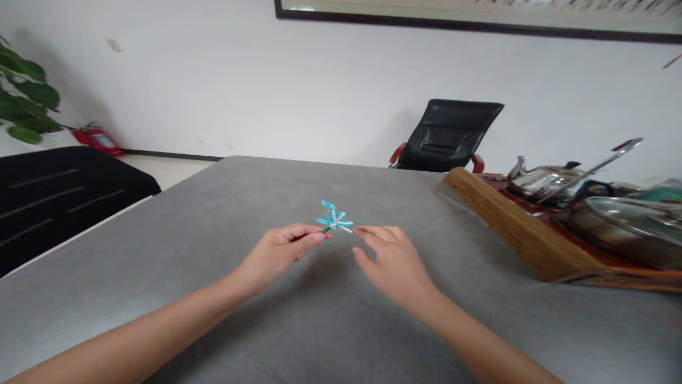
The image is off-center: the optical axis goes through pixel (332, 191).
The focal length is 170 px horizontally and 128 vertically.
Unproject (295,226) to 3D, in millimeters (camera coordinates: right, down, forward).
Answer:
(-51, 64, 228)

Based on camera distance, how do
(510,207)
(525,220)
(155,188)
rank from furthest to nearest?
(155,188) → (510,207) → (525,220)

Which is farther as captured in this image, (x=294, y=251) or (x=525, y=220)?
(x=525, y=220)

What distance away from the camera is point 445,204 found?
524 millimetres

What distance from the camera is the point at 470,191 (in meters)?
0.52

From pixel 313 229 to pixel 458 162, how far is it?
1.74m

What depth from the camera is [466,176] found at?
0.56 metres

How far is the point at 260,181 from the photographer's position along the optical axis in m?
0.57

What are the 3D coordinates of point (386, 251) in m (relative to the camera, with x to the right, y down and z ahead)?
(0.071, 0.103, 0.213)

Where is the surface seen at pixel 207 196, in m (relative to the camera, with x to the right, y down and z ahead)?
(-0.373, 0.021, 0.492)

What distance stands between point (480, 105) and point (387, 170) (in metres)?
1.23

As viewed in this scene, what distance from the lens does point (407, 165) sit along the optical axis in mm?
1737

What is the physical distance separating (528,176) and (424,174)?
0.29 metres

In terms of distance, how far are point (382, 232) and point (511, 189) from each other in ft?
1.83

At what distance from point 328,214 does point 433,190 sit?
52.3cm

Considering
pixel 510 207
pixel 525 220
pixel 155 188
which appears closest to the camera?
pixel 525 220

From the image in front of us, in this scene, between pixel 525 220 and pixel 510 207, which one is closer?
pixel 525 220

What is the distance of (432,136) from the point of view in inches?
57.57

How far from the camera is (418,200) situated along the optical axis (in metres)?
0.53

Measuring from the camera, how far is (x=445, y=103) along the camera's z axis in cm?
128.5

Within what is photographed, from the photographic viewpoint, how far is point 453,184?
60.7 centimetres

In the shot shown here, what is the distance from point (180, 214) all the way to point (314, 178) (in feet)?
1.31
